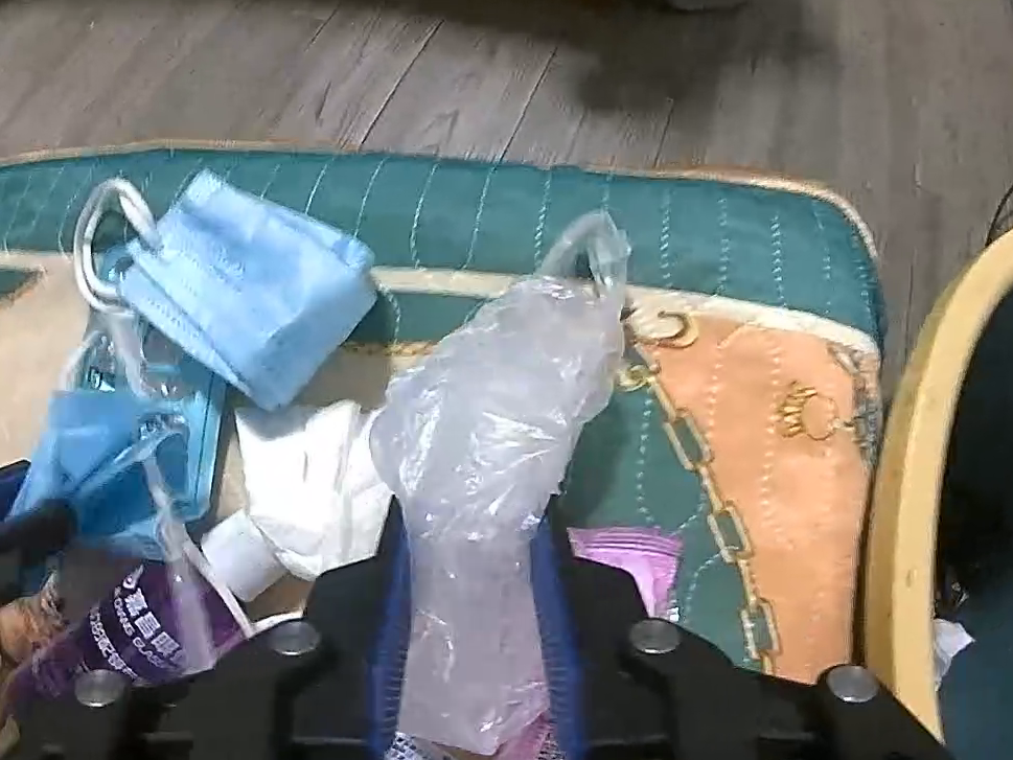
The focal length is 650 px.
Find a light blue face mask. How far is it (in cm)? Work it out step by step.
Pixel: (253, 285)
Endpoints: (187, 354), (292, 212)
Size in pixels = sqrt((292 - 187)^2 + (354 - 212)^2) = 177 px
Real size ≈ 5.0 cm
Depth = focal length * real size / size in pixels = 650 * 5.0 / 177 = 18.4 cm
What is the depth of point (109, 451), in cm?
14.8
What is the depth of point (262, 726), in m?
0.06
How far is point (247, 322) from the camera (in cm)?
16.5
